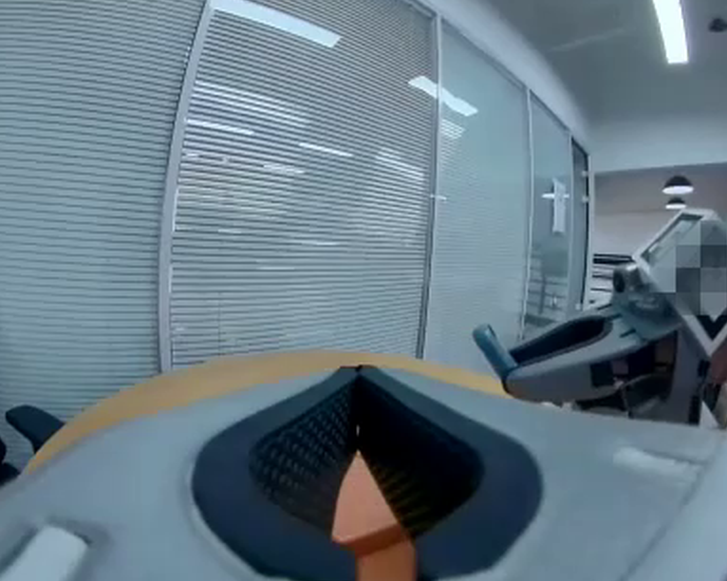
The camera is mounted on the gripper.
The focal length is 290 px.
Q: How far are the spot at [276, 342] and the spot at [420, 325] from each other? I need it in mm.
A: approx 717 millimeters
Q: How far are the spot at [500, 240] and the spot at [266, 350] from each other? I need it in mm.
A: approx 1512 millimeters
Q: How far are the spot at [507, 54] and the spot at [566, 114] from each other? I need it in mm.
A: approx 1300 millimeters
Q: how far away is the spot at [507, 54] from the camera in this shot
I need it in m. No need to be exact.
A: 1.53 meters or so.
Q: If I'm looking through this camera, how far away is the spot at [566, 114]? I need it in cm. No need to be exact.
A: Depth: 225 centimeters.
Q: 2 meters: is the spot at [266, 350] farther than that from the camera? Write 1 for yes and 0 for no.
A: 0
